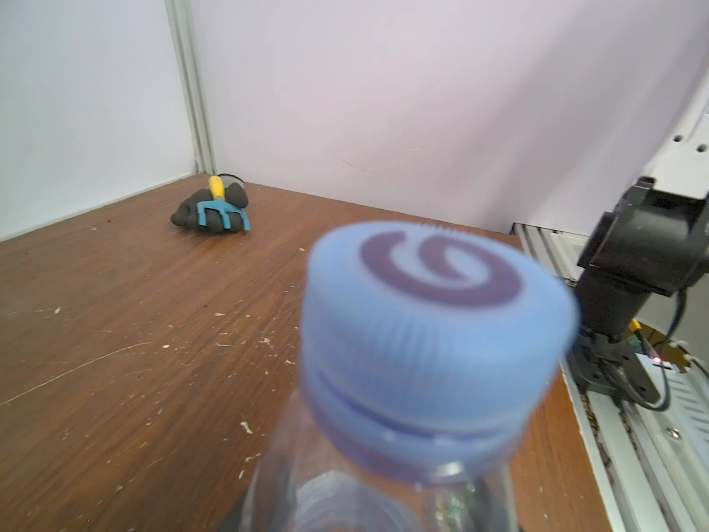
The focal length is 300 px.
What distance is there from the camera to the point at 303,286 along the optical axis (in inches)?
14.84

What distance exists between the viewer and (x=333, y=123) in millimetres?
611

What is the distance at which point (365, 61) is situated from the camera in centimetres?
55.3

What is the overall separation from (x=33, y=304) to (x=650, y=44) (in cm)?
84.0

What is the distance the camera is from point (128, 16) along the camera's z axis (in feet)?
1.76

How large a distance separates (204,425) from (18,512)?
0.10m

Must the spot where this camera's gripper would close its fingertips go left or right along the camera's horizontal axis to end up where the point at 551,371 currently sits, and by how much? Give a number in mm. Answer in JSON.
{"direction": "right", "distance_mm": 183}

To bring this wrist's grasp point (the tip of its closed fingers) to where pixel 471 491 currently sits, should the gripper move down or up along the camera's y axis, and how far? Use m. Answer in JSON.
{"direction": "down", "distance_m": 0.051}

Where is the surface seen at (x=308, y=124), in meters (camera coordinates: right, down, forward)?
(-0.093, -0.264, 0.627)

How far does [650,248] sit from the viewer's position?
0.26 m

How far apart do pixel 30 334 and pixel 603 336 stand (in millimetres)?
580

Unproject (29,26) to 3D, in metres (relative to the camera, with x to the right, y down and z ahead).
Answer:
(-0.430, -0.295, 0.428)

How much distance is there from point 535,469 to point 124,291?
0.44m

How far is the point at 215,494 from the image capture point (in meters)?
0.18

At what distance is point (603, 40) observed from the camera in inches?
17.83

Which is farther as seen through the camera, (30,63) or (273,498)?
(30,63)

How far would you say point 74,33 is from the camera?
473 millimetres

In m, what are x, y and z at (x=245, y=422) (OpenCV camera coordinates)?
(-0.084, 0.114, 0.224)

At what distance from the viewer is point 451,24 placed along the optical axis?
19.59 inches

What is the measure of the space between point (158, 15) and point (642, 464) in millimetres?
891

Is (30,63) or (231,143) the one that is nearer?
(30,63)

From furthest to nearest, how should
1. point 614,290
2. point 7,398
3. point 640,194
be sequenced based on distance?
point 614,290, point 640,194, point 7,398

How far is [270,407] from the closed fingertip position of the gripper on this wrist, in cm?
16.8

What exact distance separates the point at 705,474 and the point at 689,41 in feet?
1.72

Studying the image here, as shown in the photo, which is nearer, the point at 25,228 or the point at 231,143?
the point at 25,228

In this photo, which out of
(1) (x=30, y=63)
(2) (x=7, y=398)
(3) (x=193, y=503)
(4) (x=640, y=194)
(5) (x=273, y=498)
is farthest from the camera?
(1) (x=30, y=63)

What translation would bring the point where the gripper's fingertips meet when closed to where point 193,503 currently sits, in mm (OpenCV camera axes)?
(-103, 82, 87)
